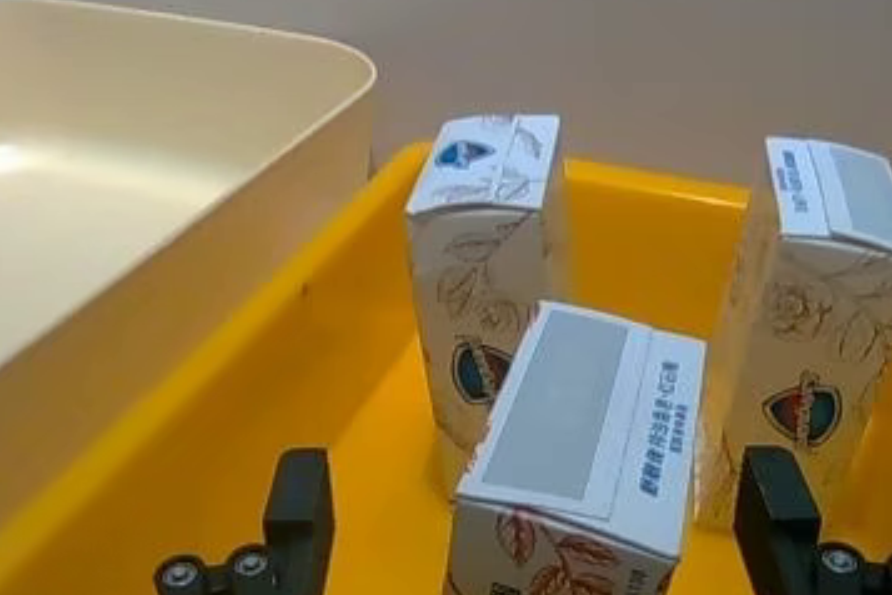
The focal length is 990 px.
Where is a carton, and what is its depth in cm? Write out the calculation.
Location: (568, 521)
Endpoints: (459, 490), (686, 522)
Size in pixels = √((686 - 459)² + (522 - 490)²) = 229 px
True size ≈ 3.5 cm
Depth = focal length × true size / size in pixels = 990 × 3.5 / 229 = 15.1 cm
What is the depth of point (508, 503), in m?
0.151
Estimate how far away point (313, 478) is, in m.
0.160
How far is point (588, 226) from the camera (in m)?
0.343
